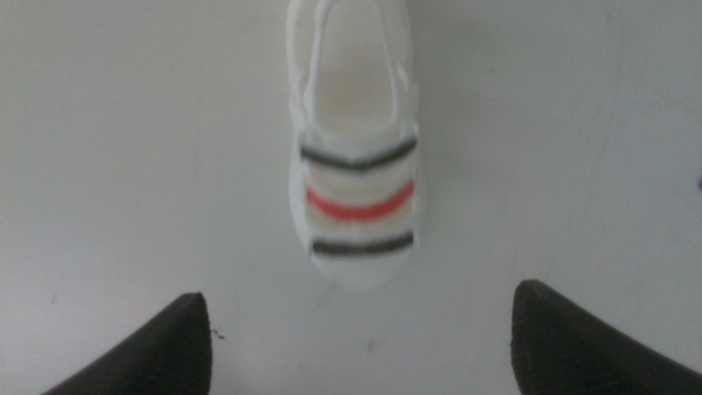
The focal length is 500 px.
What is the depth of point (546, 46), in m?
0.202
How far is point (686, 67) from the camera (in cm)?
20.8
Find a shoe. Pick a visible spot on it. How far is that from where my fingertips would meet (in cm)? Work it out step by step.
Where the fingertips would meet: at (367, 327), depth ~ 11.9 cm
Shoe: at (357, 175), depth ~ 17.7 cm
Ahead = object depth - fingertip depth = 17.7 - 11.9 = 5.8 cm
Right of the fingertips ~ -0.2 cm
Down from the fingertips ~ -3.9 cm
Distance = sqrt(ahead**2 + right**2 + down**2) = sqrt(5.8**2 + (-0.2)**2 + (-3.9)**2) = 7.0 cm
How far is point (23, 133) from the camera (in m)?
0.199
